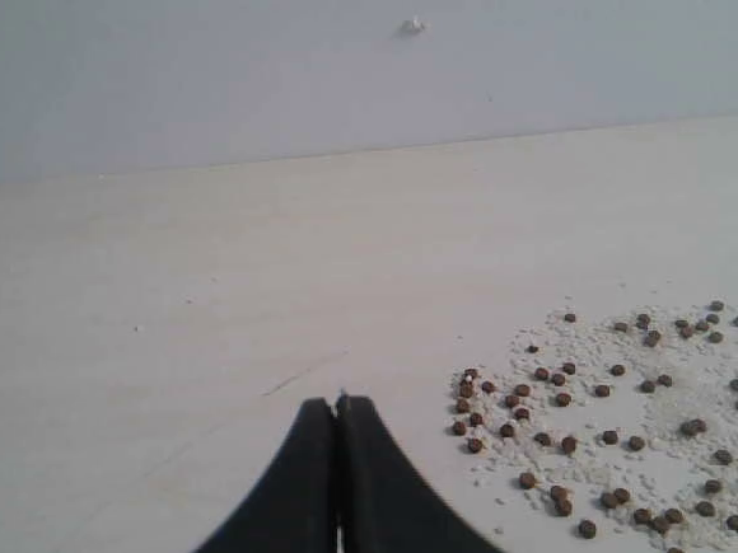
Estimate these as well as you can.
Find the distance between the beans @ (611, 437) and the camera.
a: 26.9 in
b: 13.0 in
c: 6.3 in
b
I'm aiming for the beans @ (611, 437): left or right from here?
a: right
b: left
a
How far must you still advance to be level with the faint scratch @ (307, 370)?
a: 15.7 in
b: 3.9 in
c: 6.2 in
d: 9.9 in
d
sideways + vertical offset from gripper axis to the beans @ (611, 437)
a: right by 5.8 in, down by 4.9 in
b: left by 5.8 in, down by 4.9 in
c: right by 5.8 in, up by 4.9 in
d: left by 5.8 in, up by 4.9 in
a
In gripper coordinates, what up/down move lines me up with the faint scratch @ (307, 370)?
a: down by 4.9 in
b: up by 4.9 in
a
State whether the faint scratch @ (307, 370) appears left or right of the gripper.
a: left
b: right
a
